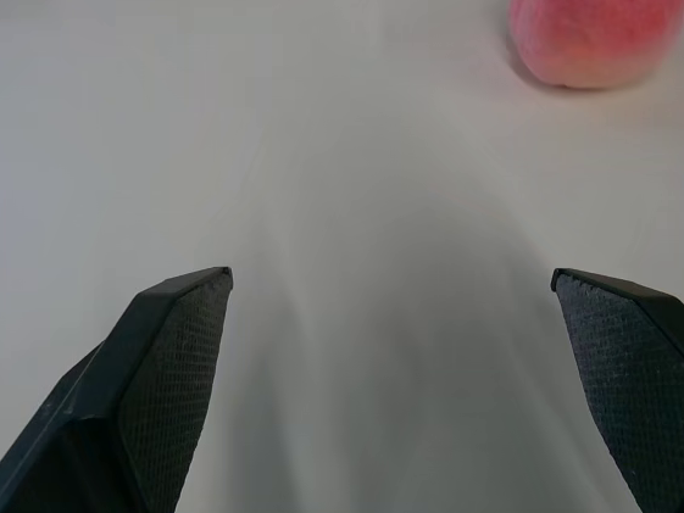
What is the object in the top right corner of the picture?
It is a rounded, pinkish-red object that looks like a peach, partly cut off by the top edge.
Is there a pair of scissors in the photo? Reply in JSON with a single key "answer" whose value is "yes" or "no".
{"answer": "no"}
Do you think the surface at 426,478 or the surface at 192,288 is closer to the camera? Answer in JSON.
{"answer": "surface at 192,288"}
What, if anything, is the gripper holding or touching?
The gripper is not holding anything; its jaws are open and empty.
Determine the distance from the peach at 599,18 to the surface at 426,478. (Unit: cm) Answer in JSON.
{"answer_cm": 16.1}
nearer the camera? the surface at 184,372 or the surface at 612,39
Answer in JSON.
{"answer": "surface at 184,372"}
Is the peach at 599,18 more distant from the camera than 30 cm? Answer in JSON.
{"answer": false}
